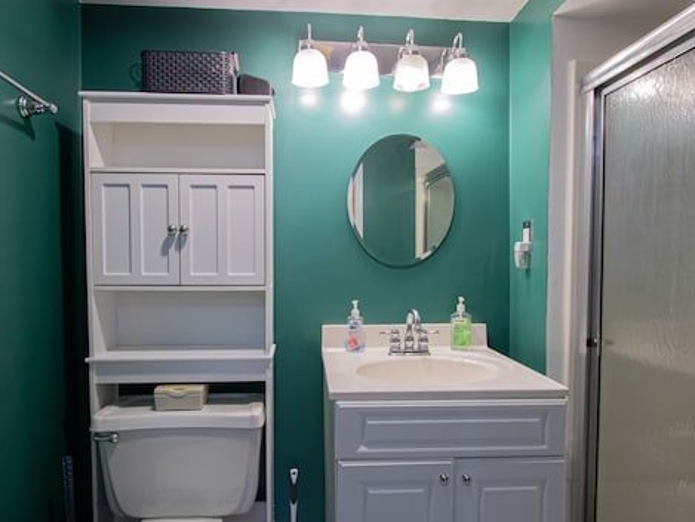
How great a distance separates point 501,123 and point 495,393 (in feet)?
3.66

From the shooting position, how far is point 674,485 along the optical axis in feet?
3.85

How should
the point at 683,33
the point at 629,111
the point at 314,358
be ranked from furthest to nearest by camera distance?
the point at 314,358 > the point at 629,111 > the point at 683,33

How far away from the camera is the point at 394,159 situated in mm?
1687

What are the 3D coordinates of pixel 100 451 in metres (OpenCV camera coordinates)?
(-0.83, 0.64, 1.30)

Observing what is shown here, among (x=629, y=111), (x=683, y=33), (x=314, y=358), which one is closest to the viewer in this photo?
(x=683, y=33)

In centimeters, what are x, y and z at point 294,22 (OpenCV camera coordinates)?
(-22, -93, 162)

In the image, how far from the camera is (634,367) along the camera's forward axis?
1.32 m

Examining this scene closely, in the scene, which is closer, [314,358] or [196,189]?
[196,189]

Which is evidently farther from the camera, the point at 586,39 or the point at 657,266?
the point at 586,39

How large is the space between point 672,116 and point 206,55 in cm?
142

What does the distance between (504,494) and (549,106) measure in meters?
1.28

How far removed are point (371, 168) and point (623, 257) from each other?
916 millimetres

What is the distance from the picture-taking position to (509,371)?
1397 millimetres

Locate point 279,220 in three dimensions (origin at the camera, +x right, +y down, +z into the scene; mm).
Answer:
(-279, -162, 1625)

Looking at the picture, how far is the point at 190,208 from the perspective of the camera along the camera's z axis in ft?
4.47

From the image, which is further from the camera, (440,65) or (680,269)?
(440,65)

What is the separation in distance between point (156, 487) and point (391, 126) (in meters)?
1.57

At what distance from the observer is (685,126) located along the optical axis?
1.16 meters

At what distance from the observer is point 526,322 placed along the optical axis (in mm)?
1652

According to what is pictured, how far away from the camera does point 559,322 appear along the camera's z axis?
5.01ft

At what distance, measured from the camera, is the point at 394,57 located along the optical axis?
1.66 meters

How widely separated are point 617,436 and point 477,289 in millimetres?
668
